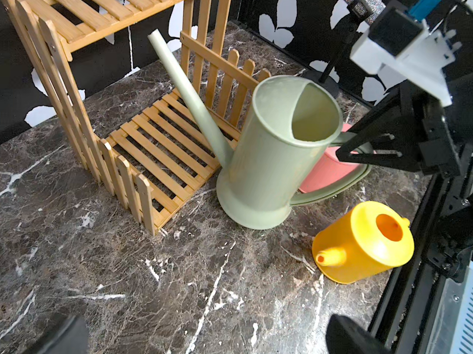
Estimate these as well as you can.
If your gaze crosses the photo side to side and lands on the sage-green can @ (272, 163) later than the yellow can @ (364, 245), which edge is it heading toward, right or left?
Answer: Left
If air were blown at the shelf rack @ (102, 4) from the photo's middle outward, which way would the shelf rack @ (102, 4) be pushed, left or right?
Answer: Left
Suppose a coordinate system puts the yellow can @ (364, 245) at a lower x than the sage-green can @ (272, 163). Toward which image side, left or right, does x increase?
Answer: Left
